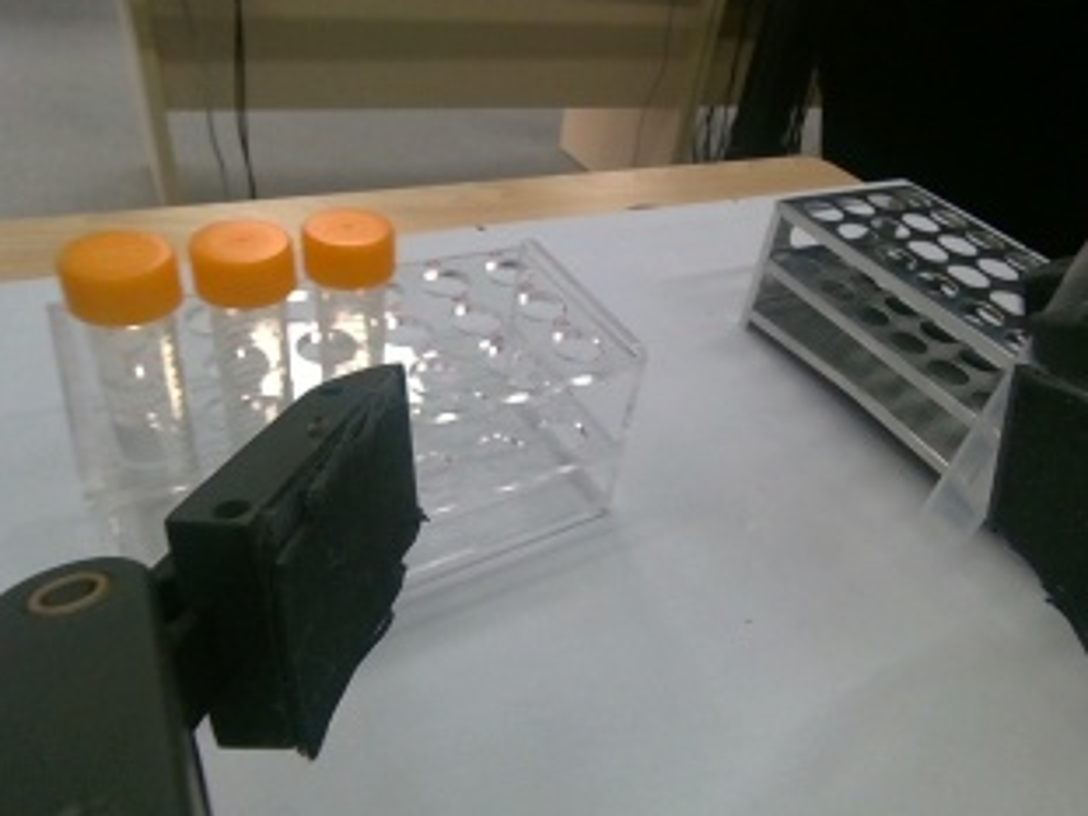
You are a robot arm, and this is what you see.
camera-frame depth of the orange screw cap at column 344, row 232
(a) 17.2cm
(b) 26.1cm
a
